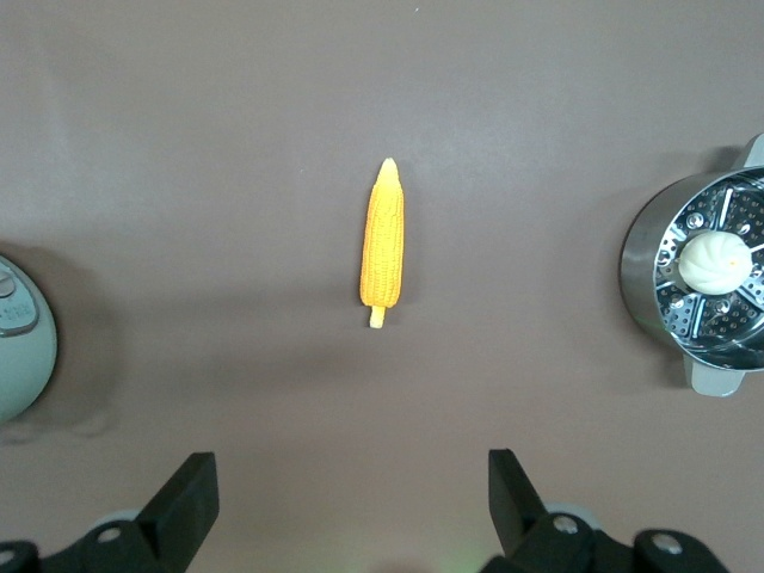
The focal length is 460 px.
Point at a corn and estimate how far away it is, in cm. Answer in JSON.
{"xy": [383, 241], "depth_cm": 55.1}
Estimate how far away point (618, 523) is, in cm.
66.0
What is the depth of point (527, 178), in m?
0.581
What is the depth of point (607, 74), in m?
0.558
